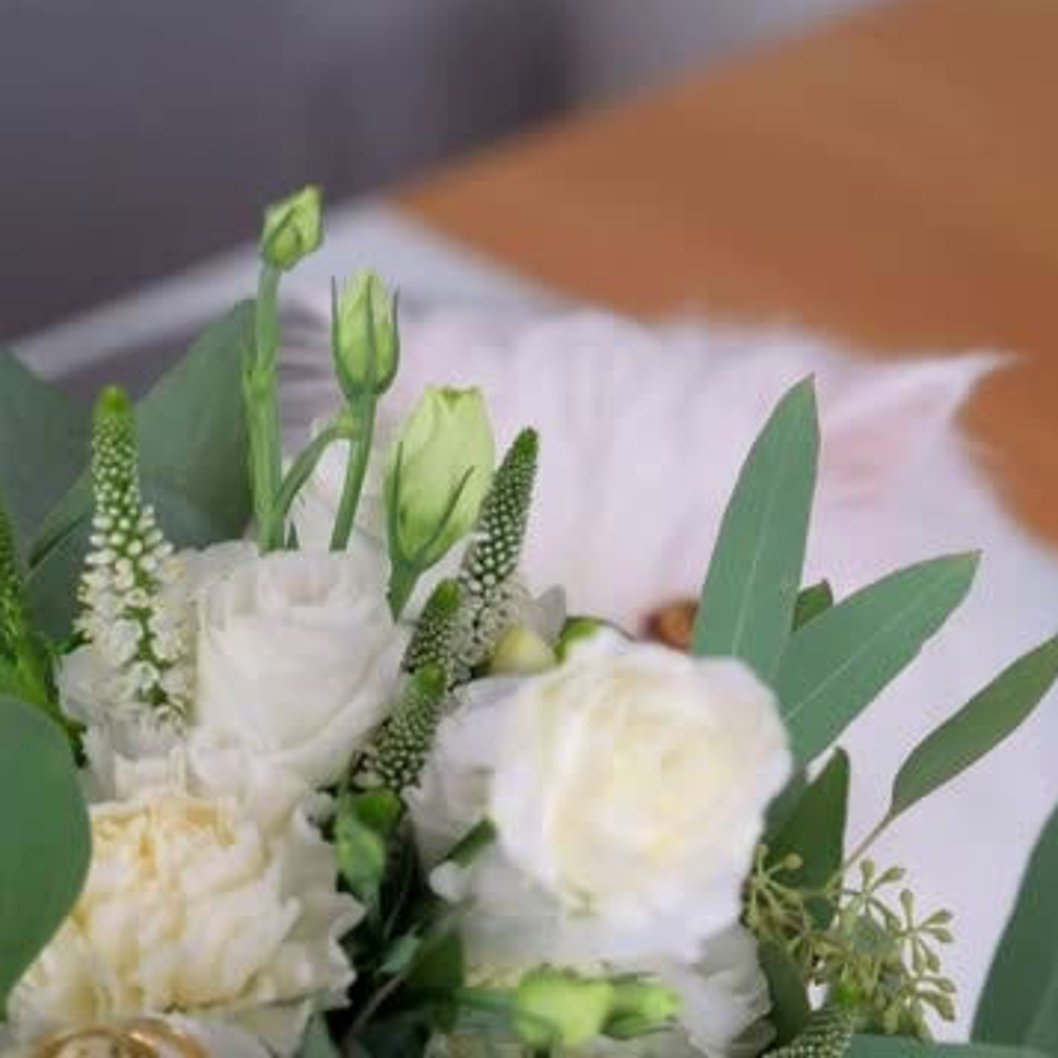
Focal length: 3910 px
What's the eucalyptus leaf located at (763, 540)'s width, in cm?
1.7 centimeters
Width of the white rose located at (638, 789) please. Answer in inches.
2.1 inches
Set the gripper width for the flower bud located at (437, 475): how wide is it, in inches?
0.8 inches
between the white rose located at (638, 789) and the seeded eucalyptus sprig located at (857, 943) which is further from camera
the seeded eucalyptus sprig
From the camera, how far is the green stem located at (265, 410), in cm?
78.0 centimeters
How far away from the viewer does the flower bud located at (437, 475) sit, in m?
0.774 meters
